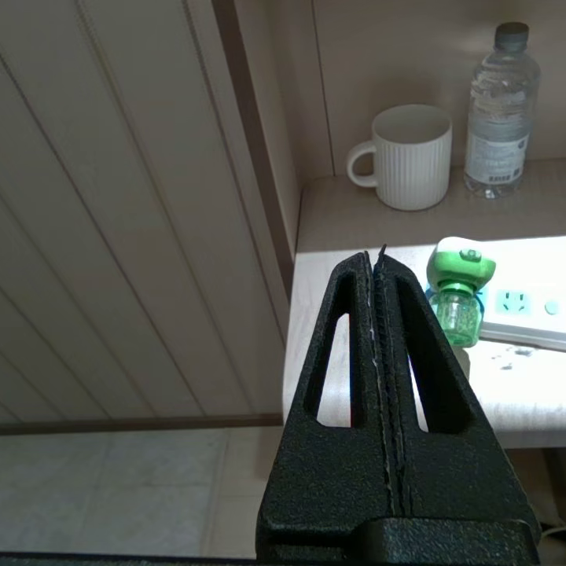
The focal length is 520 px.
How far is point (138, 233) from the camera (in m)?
0.851
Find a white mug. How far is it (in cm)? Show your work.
Pixel: (410, 128)
Endpoints: (395, 208), (402, 105)
Span in pixels = √((402 - 395)² + (208 - 105)²) = 103 px
True span ≈ 12.1 cm
Distance = focal length · true span / span in pixels = 520 · 12.1 / 103 = 61.1 cm
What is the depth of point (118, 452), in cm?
133.9
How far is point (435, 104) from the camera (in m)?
0.620
